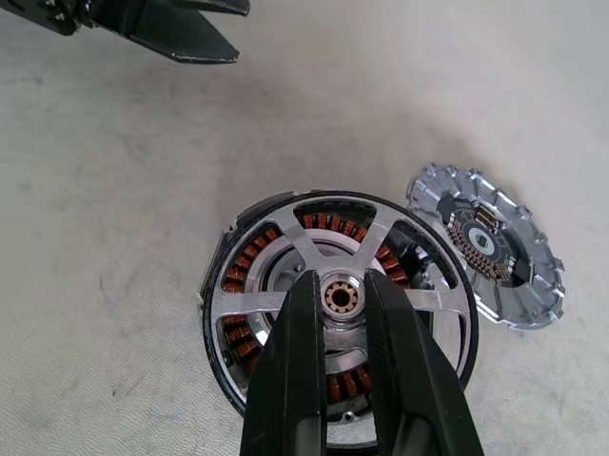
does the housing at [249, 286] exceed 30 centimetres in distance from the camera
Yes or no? No
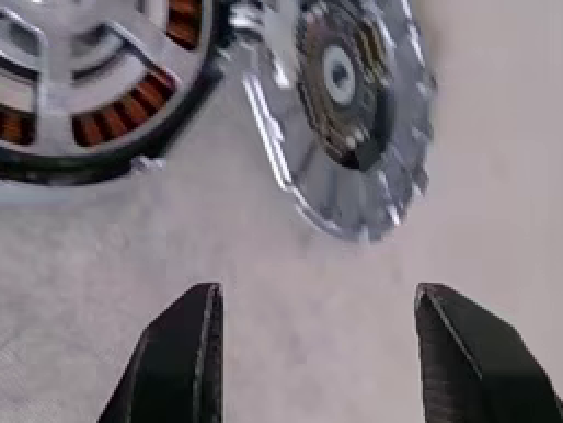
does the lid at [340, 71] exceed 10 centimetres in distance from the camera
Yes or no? Yes
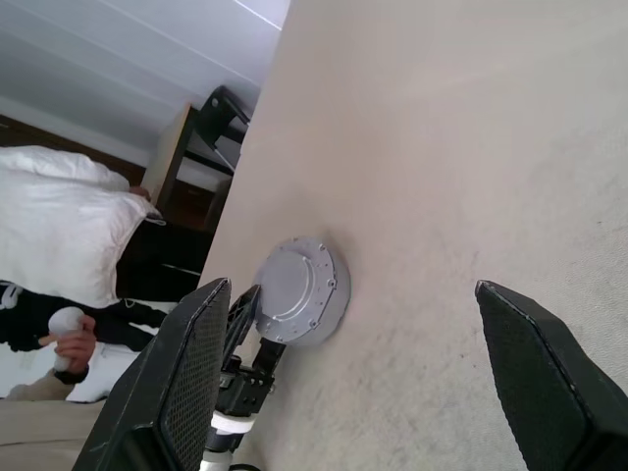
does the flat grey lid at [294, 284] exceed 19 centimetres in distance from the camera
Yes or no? Yes
